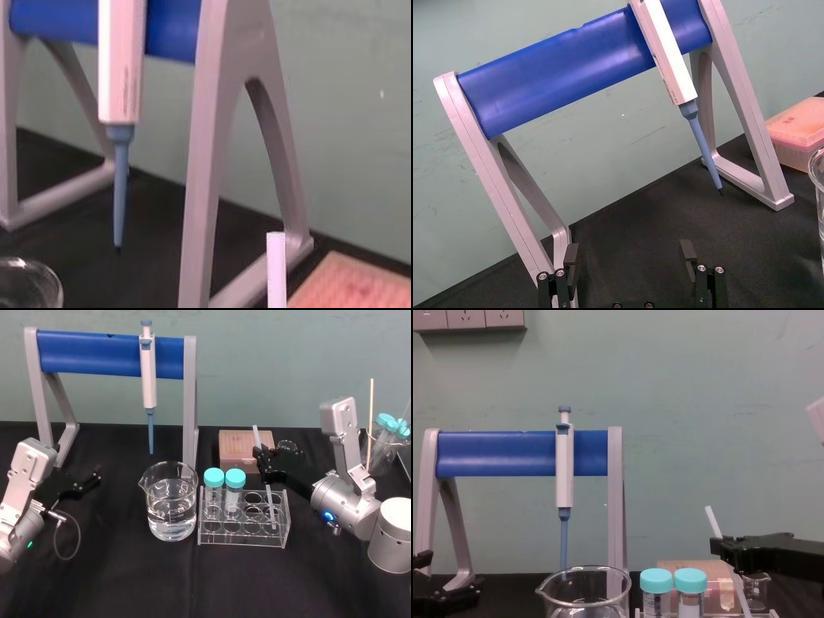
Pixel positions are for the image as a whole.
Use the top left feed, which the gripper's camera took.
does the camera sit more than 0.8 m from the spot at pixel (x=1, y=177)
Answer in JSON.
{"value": false}

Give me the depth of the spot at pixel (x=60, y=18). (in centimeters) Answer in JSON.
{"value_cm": 40}

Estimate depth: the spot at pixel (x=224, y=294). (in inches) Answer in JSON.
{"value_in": 15}

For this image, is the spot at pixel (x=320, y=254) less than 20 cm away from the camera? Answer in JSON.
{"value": false}

